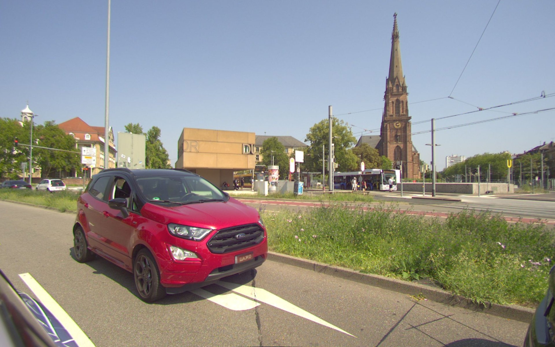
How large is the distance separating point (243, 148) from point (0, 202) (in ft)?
78.1

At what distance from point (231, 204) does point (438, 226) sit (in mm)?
4630

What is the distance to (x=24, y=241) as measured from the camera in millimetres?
6806

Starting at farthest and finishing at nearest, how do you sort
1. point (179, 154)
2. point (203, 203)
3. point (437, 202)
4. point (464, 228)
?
point (179, 154) > point (437, 202) > point (464, 228) > point (203, 203)

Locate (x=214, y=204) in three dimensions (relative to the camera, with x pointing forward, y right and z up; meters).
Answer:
(4.08, -0.83, -0.44)

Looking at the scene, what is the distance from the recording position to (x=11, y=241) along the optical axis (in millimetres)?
6896

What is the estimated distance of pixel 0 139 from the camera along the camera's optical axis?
259 ft

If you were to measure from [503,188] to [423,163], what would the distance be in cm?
1759

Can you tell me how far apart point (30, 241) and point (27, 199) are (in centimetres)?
1333

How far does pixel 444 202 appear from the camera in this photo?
2166 cm

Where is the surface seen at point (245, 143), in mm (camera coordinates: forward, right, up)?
(37758, -3675, 3635)

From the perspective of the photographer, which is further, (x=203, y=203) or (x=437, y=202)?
(x=437, y=202)

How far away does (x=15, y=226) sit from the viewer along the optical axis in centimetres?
920

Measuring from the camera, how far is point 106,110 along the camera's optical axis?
13.6 meters

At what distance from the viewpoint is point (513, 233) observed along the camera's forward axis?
198 inches

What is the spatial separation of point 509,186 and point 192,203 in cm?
4763

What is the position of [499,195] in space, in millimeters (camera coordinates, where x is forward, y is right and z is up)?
(33637, 26341, -2597)

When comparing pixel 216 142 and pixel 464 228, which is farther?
pixel 216 142

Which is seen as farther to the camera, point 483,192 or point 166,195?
point 483,192

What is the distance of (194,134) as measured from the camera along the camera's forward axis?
116ft

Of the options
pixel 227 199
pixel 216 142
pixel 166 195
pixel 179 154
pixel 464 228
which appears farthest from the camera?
pixel 179 154

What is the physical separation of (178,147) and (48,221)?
116ft

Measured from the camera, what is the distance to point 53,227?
29.3ft
